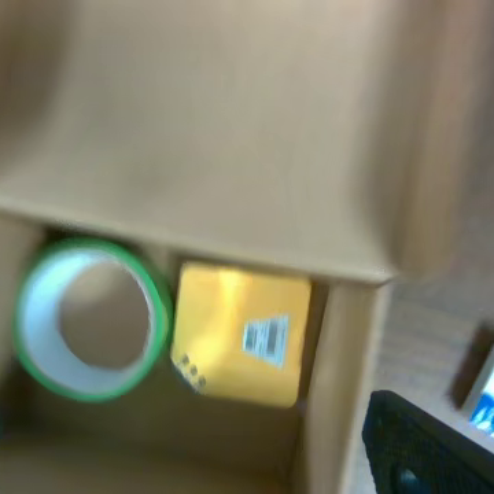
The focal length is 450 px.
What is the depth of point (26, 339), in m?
0.259
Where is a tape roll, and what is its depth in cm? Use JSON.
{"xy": [81, 382], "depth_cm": 26.1}
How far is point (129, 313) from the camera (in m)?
0.301
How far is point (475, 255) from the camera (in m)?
0.274
